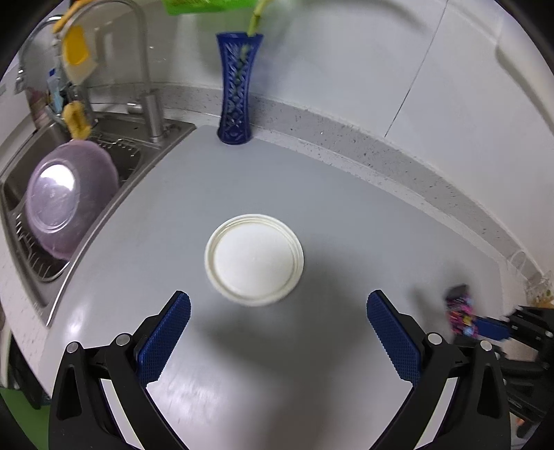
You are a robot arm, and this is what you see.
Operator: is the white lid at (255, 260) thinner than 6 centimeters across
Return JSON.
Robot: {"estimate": false}
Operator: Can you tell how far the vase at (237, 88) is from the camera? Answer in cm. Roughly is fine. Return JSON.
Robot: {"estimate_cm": 23}
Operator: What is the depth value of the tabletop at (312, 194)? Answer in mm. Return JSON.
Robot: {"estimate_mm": 278}
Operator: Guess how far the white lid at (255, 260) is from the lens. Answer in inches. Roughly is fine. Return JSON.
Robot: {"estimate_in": 8}
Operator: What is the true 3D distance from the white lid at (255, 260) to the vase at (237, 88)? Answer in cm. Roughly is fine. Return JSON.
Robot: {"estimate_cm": 22}
